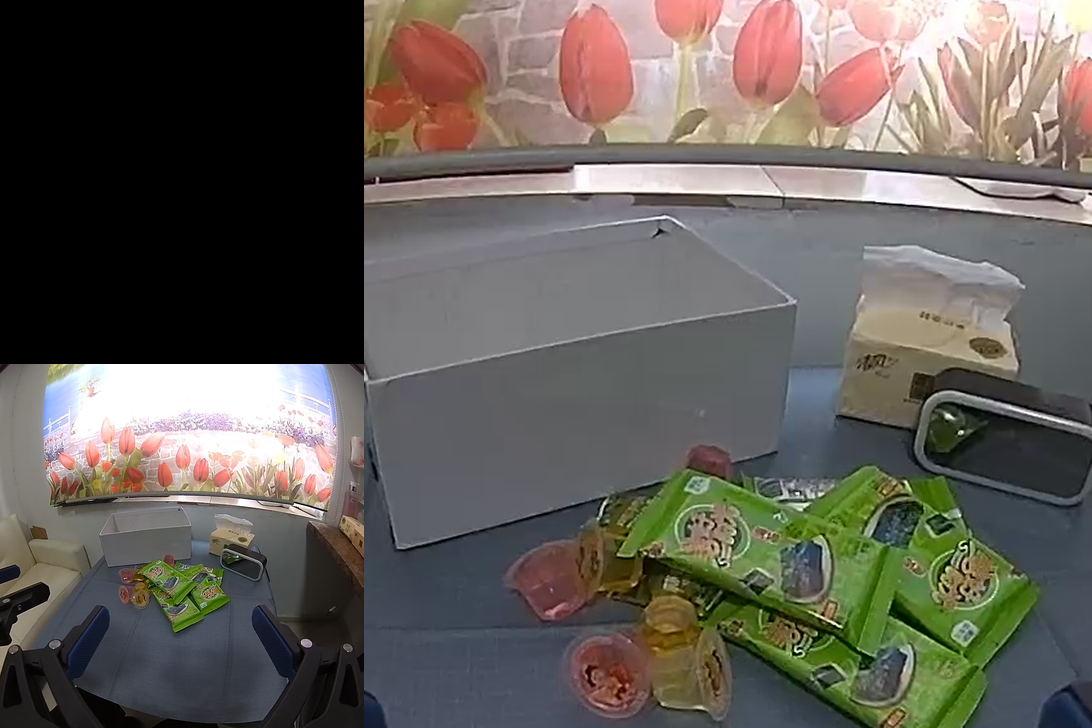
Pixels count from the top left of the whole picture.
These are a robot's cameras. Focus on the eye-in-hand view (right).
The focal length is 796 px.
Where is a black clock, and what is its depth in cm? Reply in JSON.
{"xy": [1010, 435], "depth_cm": 54.6}
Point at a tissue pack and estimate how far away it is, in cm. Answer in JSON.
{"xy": [933, 344], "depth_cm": 59.0}
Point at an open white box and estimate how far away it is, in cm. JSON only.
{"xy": [565, 377], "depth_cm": 46.4}
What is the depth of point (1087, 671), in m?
0.423
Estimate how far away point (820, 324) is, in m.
0.793
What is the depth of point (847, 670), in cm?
40.1
